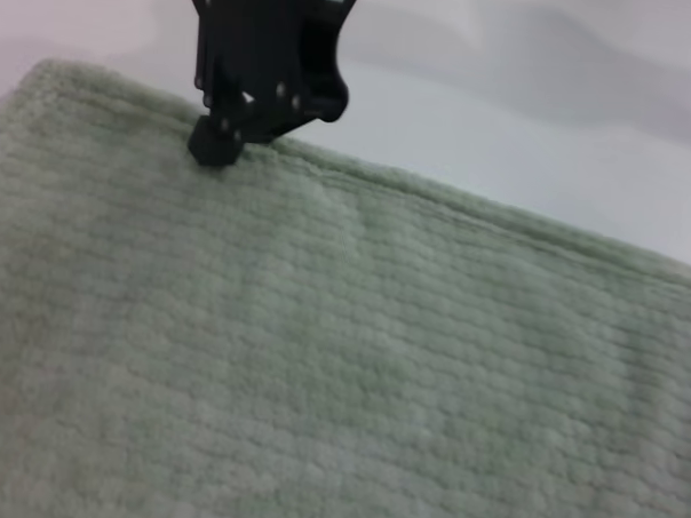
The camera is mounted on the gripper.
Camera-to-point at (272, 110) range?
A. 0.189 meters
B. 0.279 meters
B.
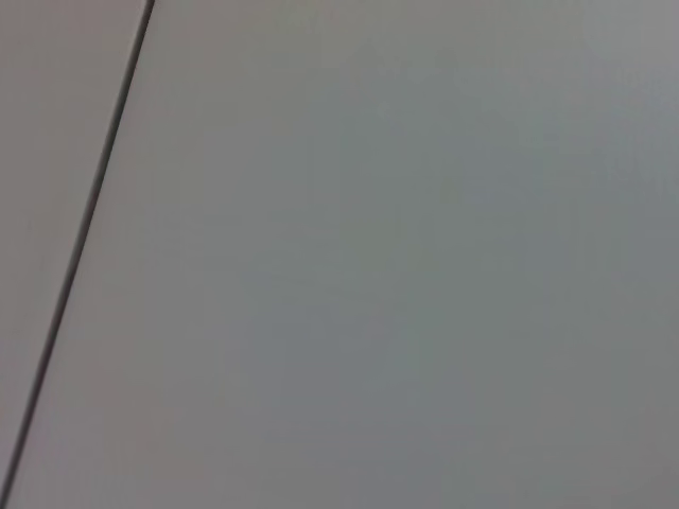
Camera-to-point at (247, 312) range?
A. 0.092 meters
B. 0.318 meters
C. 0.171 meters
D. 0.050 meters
B.
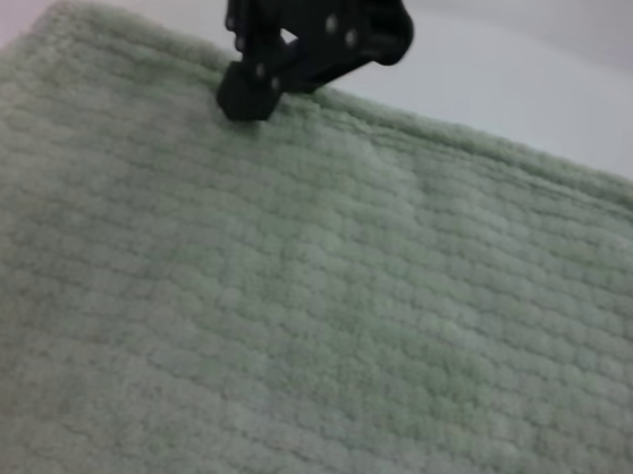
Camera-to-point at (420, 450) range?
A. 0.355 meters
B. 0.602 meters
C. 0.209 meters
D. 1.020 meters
C.
